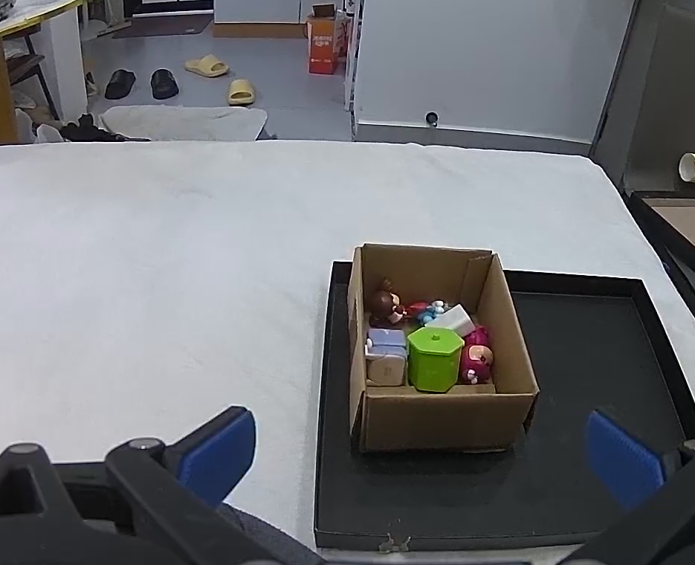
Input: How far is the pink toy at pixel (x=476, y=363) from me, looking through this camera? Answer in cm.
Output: 53.0 centimeters.
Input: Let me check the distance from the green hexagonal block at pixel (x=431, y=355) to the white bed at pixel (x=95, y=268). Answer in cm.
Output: 44.7 centimeters.
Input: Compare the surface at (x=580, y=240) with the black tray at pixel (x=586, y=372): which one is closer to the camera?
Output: The black tray at pixel (x=586, y=372).
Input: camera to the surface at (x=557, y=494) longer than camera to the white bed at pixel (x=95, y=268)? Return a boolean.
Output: False
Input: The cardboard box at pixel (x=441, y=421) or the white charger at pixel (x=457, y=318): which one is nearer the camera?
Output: The cardboard box.
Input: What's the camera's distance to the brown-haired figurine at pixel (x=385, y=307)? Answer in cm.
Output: 57.9 centimeters.
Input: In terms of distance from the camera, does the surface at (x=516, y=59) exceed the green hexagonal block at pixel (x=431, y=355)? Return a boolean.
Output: True
